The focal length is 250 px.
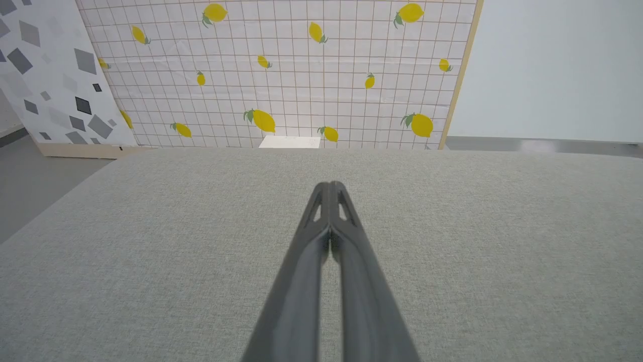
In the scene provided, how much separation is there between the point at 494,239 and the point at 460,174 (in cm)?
11.9

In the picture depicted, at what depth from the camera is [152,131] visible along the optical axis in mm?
933

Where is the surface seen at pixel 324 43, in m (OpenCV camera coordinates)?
(0.019, -0.378, 0.725)

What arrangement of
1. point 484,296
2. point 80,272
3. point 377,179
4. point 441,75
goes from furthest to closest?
point 441,75 > point 377,179 > point 80,272 > point 484,296

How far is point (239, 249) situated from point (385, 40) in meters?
0.700

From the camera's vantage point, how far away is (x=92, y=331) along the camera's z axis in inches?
7.29

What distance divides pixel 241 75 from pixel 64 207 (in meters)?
0.605

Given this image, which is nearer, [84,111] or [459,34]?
[459,34]

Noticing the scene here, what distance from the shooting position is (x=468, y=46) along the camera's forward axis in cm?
69.1

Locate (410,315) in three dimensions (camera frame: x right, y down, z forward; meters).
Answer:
(0.071, 0.111, 0.189)

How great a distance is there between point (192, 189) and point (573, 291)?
41.8 centimetres

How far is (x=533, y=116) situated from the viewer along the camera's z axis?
94.9 centimetres

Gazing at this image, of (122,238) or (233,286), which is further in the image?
(122,238)

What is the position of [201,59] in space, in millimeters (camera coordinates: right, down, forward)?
(-370, -357, 776)

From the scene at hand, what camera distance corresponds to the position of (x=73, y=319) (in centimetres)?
19.2

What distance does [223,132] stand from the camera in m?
0.916

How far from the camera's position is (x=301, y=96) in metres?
0.817

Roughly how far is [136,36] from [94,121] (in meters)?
0.410

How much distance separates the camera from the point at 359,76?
766mm

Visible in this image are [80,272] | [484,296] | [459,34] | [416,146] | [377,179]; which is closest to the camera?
[484,296]

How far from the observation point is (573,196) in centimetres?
30.6

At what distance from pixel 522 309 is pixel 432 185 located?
6.51 inches

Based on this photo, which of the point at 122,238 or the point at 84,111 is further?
the point at 84,111
